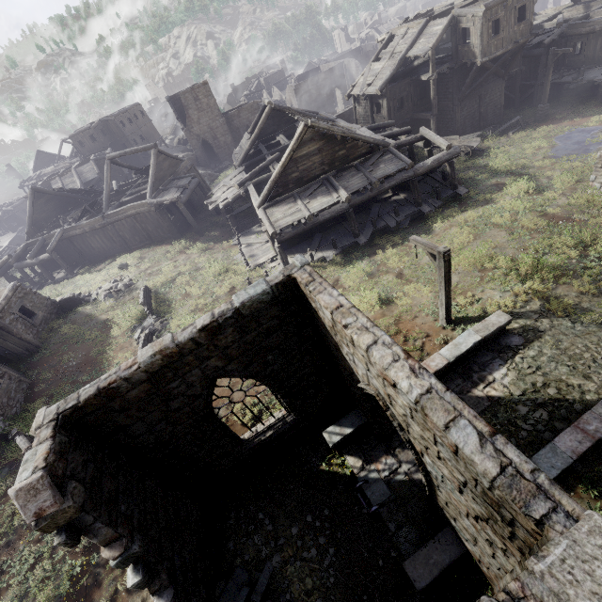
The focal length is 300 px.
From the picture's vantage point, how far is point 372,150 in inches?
704

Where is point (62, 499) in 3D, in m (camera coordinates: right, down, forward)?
(-3.71, 3.09, 4.68)

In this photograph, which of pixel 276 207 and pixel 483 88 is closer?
pixel 276 207

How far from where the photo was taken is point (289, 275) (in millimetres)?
6297

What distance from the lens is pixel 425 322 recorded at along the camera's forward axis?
11.7 metres

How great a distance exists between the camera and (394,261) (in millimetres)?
15586

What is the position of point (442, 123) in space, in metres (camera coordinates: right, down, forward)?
(12.77, -16.00, 27.16)

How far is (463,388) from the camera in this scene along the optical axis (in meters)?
8.69

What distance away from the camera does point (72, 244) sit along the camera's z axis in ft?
87.2

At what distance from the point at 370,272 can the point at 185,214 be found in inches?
635

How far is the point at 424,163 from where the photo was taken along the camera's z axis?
17.0 metres

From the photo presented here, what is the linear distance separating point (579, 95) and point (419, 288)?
28.3m

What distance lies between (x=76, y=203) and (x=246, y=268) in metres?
26.7

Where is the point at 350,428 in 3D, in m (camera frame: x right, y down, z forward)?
(1.35, 3.47, 8.20)

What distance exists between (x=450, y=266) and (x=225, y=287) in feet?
41.2

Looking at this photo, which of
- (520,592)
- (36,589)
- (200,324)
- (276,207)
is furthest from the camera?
(276,207)

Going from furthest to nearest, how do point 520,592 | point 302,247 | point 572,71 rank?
1. point 572,71
2. point 302,247
3. point 520,592

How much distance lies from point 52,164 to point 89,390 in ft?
272

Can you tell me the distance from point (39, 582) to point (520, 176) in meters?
27.1

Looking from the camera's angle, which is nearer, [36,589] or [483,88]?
[36,589]

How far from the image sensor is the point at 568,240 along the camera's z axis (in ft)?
37.8

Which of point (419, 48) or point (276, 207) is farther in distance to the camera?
point (419, 48)

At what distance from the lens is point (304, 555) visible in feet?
23.5
